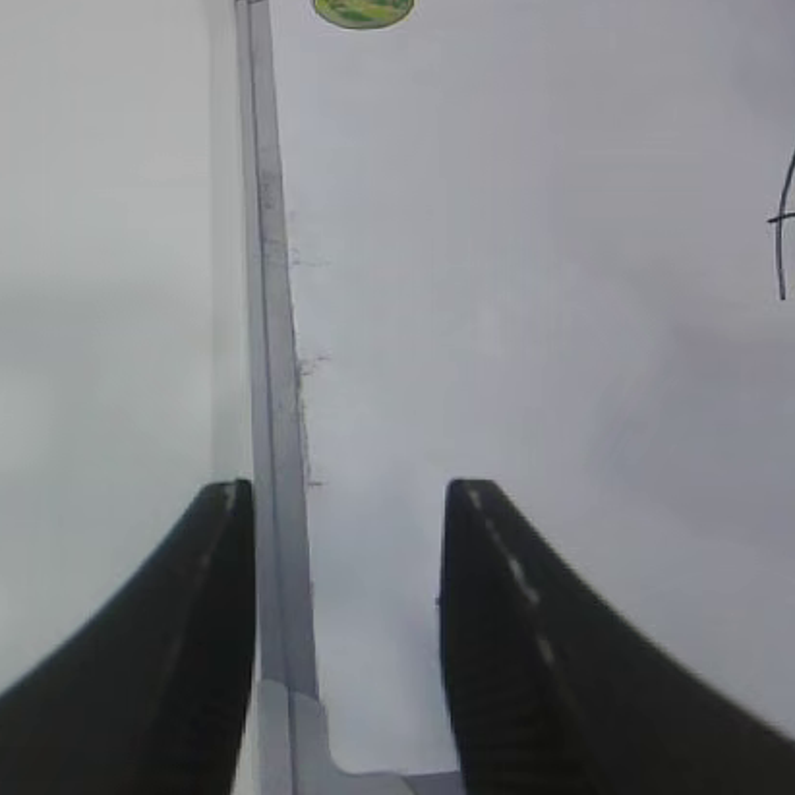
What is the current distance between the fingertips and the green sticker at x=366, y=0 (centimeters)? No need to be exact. ~45 centimeters.
